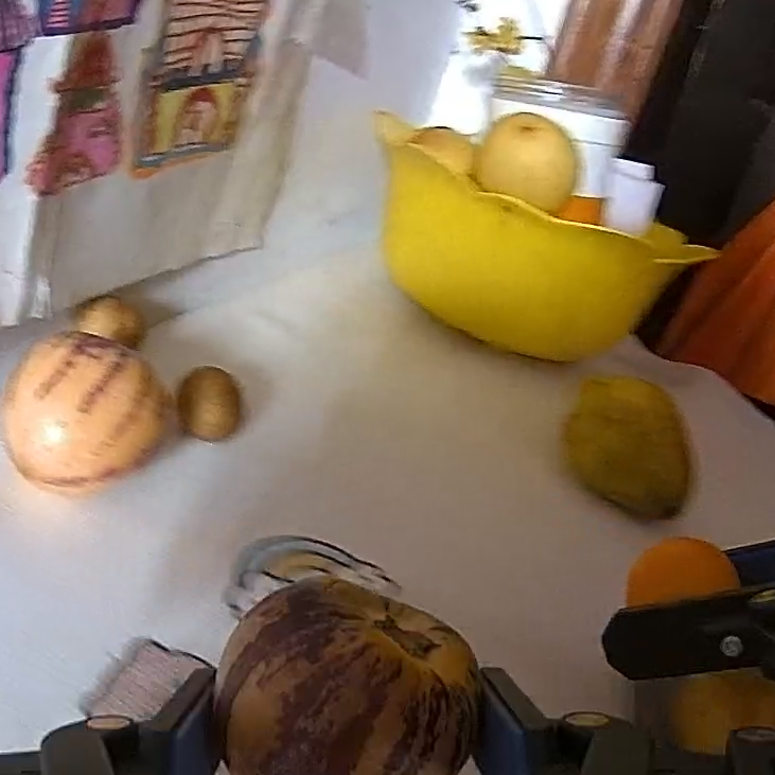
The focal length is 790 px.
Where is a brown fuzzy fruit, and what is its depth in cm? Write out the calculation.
Position in the image: (207, 401)
Endpoints: (209, 367), (209, 440)
Span in pixels = 440 - 367 = 73 px
True span: about 2.7 cm
Depth = focal length * true span / span in pixels = 790 * 2.7 / 73 = 29.2 cm
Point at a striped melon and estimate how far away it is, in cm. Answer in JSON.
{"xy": [348, 702], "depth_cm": 12.1}
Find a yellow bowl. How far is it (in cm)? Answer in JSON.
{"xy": [495, 267], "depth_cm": 39.1}
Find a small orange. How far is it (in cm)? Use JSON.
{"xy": [677, 568], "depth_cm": 18.6}
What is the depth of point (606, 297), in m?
0.40
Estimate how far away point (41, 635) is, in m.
0.19
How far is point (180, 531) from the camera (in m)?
0.24
